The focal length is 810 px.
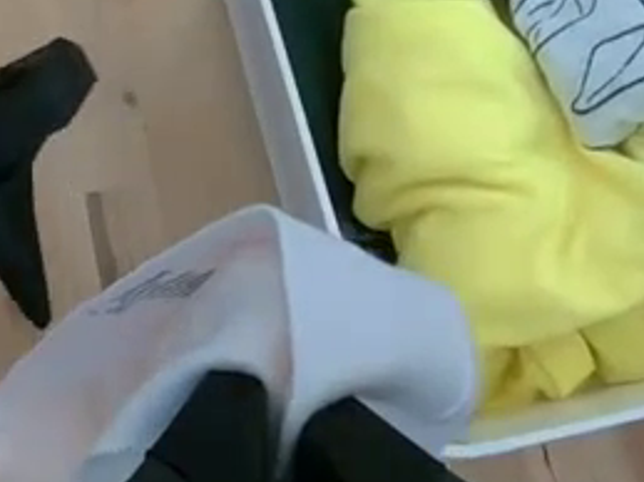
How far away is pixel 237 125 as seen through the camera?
1.664 feet

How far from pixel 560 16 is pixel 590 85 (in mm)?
33

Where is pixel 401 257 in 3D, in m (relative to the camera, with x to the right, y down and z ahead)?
(0.032, 0.007, 0.354)

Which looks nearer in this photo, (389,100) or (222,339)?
(222,339)

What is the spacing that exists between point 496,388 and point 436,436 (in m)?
0.244

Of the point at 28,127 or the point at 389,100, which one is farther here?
the point at 389,100

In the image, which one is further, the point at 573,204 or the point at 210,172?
the point at 210,172

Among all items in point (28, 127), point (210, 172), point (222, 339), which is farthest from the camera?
point (210, 172)

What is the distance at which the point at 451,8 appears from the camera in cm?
34.7

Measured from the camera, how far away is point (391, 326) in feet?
0.354

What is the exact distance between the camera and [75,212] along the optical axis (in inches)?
18.62

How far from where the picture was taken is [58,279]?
0.459 m

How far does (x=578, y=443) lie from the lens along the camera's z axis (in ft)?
1.609

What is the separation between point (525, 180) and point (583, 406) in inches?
3.41

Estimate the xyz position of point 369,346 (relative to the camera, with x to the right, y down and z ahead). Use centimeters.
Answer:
(0.6, 1.3, 10.3)

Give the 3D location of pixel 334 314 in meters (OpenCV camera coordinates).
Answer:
(0.001, 0.009, 0.103)

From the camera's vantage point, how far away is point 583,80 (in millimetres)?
333

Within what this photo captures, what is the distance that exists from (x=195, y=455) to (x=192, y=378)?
0.026 meters

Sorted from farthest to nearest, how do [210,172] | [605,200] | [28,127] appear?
[210,172] > [605,200] > [28,127]

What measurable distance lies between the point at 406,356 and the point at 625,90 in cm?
25.5

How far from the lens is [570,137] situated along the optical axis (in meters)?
0.335

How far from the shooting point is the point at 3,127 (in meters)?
0.252
